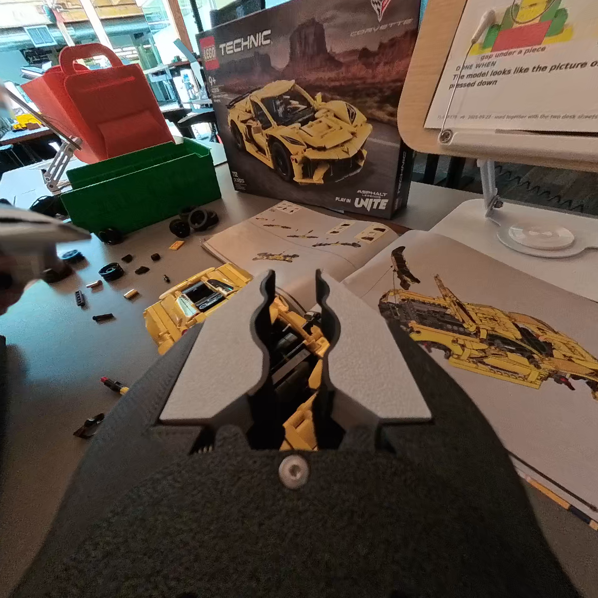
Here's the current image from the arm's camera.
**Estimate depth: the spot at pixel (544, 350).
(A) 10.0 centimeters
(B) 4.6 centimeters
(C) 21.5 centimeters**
(C) 21.5 centimeters

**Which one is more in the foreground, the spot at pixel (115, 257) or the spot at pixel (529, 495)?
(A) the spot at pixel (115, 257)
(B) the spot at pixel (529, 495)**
(B) the spot at pixel (529, 495)

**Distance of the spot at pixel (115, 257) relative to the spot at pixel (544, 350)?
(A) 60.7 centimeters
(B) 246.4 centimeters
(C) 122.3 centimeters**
(A) 60.7 centimeters

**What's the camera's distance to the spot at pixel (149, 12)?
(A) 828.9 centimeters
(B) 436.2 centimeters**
(B) 436.2 centimeters

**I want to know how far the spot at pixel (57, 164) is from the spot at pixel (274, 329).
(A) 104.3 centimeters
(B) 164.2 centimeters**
(A) 104.3 centimeters

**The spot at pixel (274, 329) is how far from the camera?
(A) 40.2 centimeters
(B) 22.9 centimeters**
(B) 22.9 centimeters

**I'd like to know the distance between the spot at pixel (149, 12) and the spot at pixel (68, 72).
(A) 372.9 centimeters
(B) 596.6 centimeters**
(B) 596.6 centimeters

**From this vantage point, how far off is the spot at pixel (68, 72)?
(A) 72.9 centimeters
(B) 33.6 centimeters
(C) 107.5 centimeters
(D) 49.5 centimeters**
(A) 72.9 centimeters

